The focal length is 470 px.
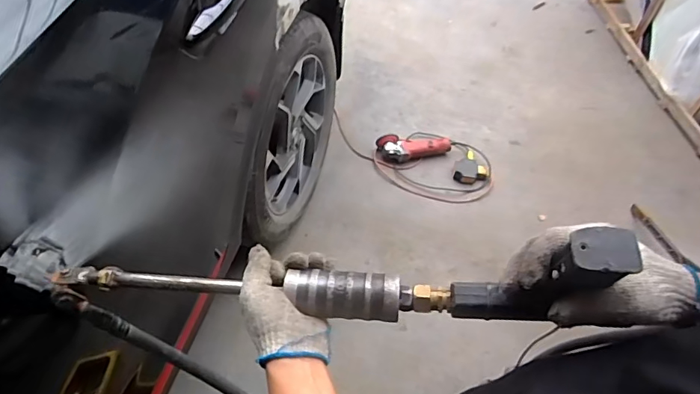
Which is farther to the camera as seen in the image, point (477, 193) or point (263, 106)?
point (477, 193)

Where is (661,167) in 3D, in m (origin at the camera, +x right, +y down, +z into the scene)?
(1.205, -0.113, 1.839)

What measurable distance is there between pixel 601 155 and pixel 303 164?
1.178 m

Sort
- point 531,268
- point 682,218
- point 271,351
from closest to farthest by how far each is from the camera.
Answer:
point 531,268
point 271,351
point 682,218

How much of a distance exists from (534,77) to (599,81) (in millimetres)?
292

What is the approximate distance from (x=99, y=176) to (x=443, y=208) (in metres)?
1.297

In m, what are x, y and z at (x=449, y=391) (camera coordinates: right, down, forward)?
(0.287, 0.559, 1.367)

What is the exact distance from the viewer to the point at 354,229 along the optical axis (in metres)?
1.651

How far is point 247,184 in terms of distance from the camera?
3.772ft

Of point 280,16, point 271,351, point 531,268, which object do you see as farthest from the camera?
point 280,16

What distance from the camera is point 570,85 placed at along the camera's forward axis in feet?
6.974

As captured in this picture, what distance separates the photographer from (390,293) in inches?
18.28

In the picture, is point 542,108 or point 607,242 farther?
point 542,108

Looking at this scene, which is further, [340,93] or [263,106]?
[340,93]

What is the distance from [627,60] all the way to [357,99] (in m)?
1.344

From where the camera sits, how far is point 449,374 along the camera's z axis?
138.3 cm

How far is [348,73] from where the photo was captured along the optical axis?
2078 millimetres

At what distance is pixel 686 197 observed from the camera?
178.5 cm

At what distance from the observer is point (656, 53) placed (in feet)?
6.903

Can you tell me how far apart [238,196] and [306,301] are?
0.719 meters

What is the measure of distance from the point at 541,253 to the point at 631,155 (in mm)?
1780

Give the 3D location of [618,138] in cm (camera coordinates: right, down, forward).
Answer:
(108.6, -23.6, 191.8)

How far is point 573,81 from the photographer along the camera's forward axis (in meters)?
2.150
